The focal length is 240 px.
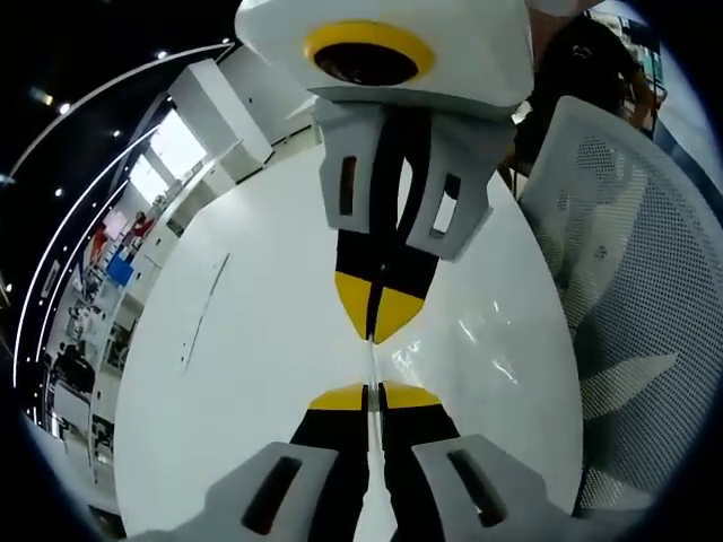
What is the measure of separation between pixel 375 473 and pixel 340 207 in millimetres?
220

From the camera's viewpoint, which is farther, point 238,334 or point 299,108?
point 299,108

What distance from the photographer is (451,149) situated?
79 millimetres

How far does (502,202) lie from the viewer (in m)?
0.279

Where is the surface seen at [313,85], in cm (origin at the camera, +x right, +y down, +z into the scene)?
(-1.8, -6.2, 6.1)

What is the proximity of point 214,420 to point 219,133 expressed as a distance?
13.955 ft

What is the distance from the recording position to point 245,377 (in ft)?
0.896

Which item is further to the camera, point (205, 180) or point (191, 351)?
point (205, 180)

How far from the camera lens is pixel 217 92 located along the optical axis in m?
2.456

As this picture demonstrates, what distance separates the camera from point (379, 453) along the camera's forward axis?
16.6 centimetres

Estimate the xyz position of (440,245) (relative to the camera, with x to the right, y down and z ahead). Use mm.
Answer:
(32, -11, 101)

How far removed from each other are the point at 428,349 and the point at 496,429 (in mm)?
104

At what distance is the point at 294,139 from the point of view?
3.743 metres

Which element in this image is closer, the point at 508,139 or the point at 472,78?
the point at 472,78

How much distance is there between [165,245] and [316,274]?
2.302m

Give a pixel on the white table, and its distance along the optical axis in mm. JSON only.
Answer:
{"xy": [249, 340], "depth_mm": 311}

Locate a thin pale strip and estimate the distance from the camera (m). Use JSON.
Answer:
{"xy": [201, 317], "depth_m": 0.400}

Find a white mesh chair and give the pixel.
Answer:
[633, 293]

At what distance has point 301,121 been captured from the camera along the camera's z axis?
373.6cm

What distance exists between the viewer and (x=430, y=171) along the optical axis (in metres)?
0.087
